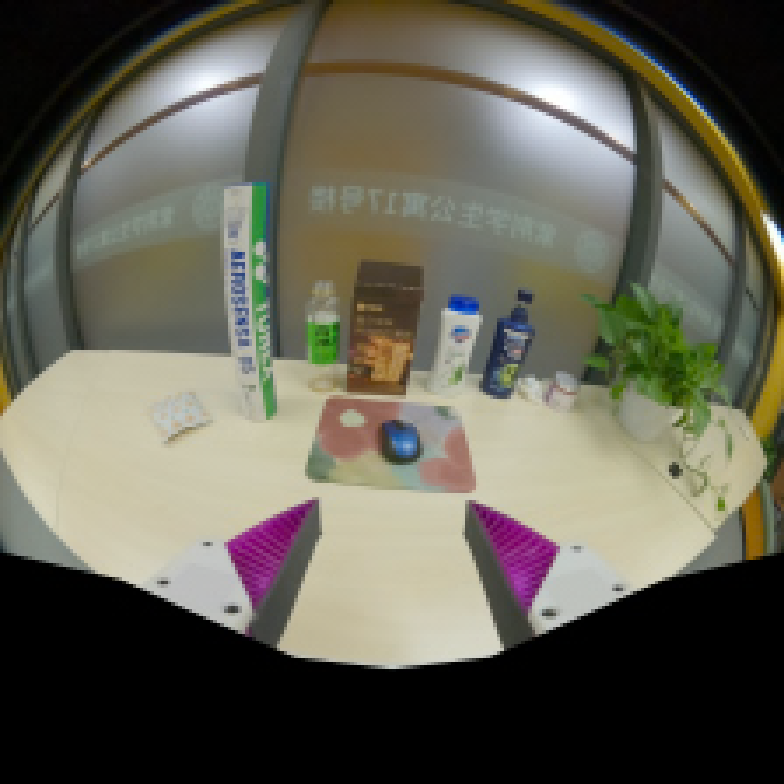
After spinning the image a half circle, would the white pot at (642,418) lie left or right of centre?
left
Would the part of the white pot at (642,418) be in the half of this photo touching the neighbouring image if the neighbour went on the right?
yes
